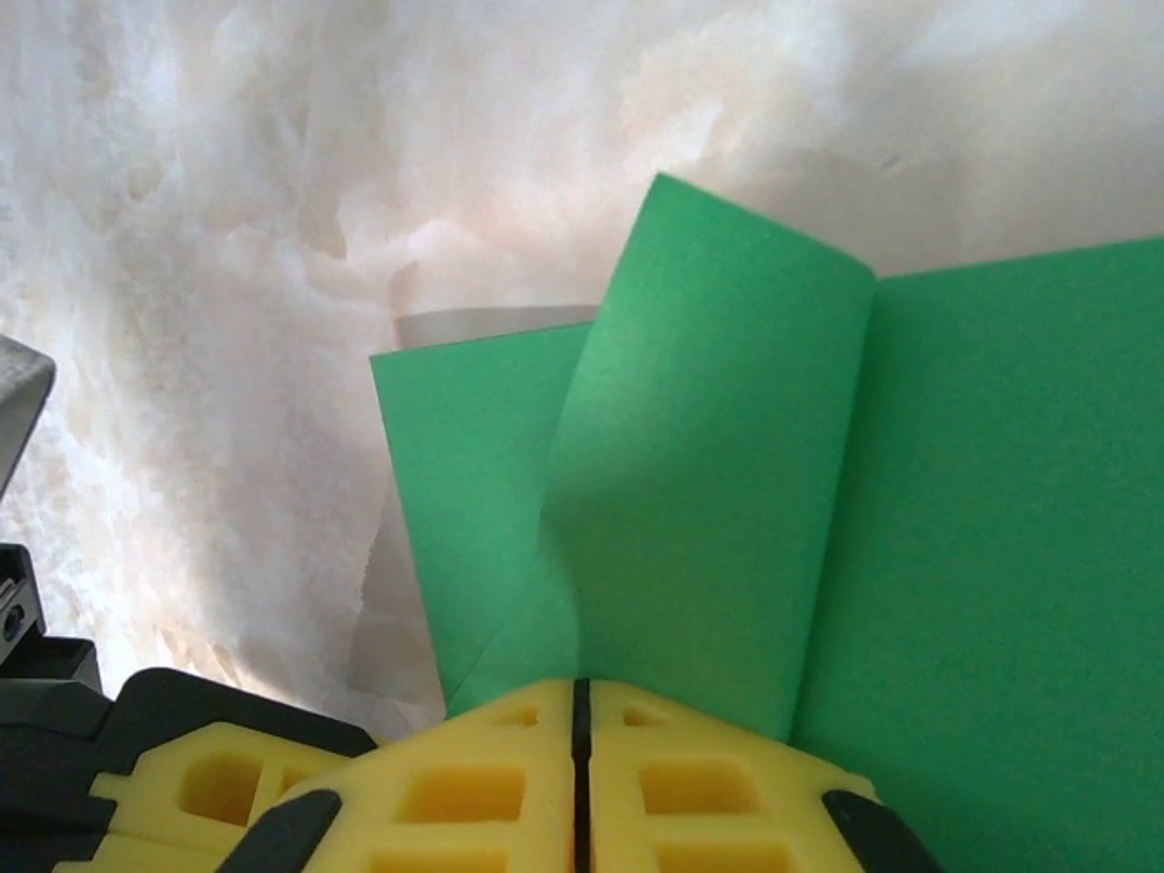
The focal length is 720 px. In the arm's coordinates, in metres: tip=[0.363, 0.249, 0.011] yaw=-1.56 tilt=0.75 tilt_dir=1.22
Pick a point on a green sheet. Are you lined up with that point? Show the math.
Green sheet: pixel (624, 482)
Spot straight below the gripper: (595, 709)
Offset right in the picture ≈ 0.007 m
Offset up in the picture ≈ 0.033 m
Picture right, in the arm's axes = (cos(yaw), sin(yaw)) = (cos(-1.56), sin(-1.56)) = (0.011, -1.000)
Picture up, in the arm's axes = (-sin(yaw), cos(yaw)) = (1.000, 0.011)
Move = offset right × picture right + offset up × picture up = 0.007 × (0.011, -1.000) + 0.033 × (1.000, 0.011) = (0.033, -0.007) m
Goal = tip + move = (0.363, 0.249) + (0.033, -0.007) = (0.396, 0.242) m
Distance to move = √(0.033² + (-0.007)²) = 0.034 m
Lined up (within 0.02 m)? 0.034 ≥ 0.02, so no
